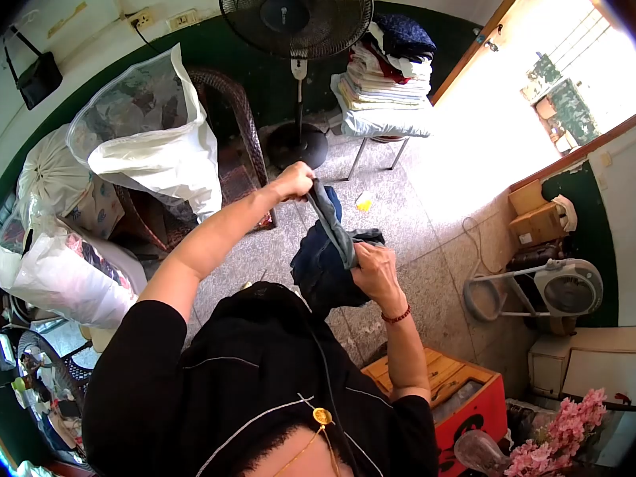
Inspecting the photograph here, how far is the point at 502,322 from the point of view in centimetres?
135.0

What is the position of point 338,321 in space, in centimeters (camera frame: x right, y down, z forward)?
(11.8, 47.3, 134.9)

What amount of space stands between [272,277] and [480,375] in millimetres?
1146

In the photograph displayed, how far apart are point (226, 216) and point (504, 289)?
192.0cm

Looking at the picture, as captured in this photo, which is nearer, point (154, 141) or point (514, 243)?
point (154, 141)

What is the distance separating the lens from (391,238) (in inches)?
56.79

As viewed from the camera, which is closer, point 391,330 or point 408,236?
point 391,330

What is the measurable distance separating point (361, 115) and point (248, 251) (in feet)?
3.027

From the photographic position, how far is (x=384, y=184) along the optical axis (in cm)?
154.3

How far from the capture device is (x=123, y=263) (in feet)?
2.563

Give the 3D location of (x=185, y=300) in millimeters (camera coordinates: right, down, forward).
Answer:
(-166, 77, 268)

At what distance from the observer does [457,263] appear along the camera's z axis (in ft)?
4.966

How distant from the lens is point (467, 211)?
5.315 ft

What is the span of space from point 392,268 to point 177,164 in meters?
0.625

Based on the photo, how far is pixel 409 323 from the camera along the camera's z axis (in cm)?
37.3

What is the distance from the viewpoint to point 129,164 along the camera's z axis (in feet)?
1.423

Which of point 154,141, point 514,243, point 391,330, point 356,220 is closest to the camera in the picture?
point 391,330

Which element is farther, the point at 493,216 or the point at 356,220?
the point at 493,216

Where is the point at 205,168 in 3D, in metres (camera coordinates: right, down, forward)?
(-0.398, -0.251, 0.782)

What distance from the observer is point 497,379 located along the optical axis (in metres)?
0.518

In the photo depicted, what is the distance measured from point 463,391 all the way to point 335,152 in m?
1.504

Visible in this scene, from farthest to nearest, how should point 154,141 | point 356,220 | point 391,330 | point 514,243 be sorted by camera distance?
point 514,243
point 356,220
point 154,141
point 391,330

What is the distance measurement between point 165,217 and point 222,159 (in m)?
0.372
